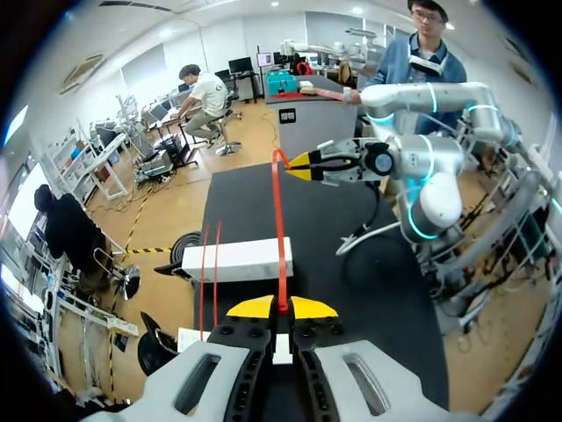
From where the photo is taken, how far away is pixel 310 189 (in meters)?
0.698

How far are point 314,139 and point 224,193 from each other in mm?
1385

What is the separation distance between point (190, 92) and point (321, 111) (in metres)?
3.798

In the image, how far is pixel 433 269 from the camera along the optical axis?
88.1 centimetres

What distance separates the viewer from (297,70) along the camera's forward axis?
3.021 m

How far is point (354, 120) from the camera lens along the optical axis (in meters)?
1.609

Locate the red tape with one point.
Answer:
(278, 229)

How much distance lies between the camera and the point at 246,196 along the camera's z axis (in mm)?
698

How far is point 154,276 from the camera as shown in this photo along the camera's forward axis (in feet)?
4.324

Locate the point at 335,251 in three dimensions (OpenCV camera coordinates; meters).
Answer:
(0.150, 0.100, 0.530)

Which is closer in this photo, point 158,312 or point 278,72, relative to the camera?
point 158,312

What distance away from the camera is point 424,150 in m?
0.275

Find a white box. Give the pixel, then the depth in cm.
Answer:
(230, 260), 41.3 cm

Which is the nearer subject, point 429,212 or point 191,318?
point 429,212

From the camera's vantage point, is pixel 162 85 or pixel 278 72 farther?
pixel 162 85

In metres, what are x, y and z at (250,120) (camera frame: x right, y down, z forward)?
(-0.644, -1.816, 3.099)

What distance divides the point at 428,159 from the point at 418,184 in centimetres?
6.9

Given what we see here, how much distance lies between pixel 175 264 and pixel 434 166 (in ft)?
3.173

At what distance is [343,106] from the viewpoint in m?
1.486

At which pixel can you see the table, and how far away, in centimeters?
[352, 264], 49.9 centimeters
